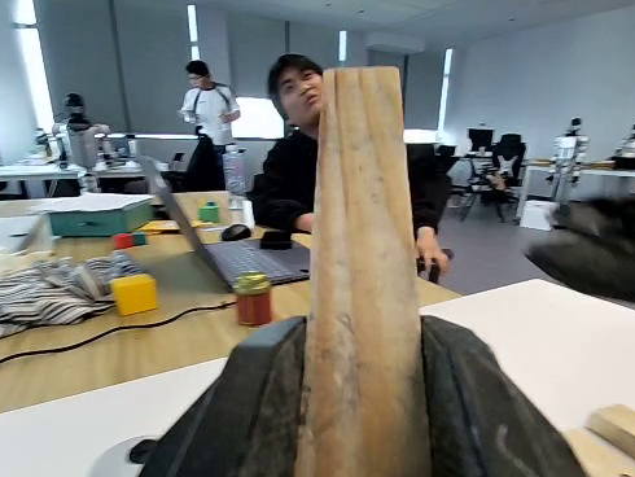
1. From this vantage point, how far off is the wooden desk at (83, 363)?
~481 millimeters
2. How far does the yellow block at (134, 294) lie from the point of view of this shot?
~615 millimeters
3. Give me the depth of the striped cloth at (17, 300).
~601 millimeters
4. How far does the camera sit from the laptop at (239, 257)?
~859 millimeters
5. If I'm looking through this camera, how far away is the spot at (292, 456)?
~74 millimeters
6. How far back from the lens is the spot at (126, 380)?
~446 millimeters
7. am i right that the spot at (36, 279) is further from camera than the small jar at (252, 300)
yes
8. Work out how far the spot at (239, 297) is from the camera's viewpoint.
~562 millimeters
